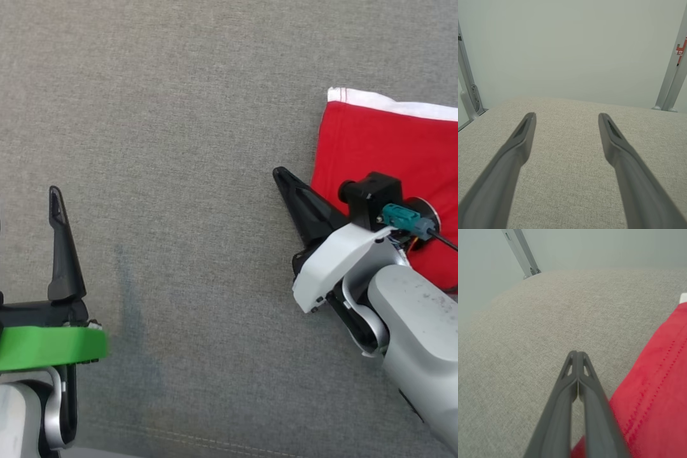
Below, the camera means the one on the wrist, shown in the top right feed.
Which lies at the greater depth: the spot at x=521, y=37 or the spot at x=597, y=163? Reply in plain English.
Of the pair the spot at x=521, y=37 and the spot at x=597, y=163, the one farther out is the spot at x=521, y=37.

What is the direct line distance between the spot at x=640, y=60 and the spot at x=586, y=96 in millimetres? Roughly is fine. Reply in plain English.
The distance separating the spot at x=640, y=60 and the spot at x=586, y=96 is roughly 274 mm.

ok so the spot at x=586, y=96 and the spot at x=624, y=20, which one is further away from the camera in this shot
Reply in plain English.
Measured from the camera, the farther of the spot at x=586, y=96 and the spot at x=624, y=20 is the spot at x=586, y=96.

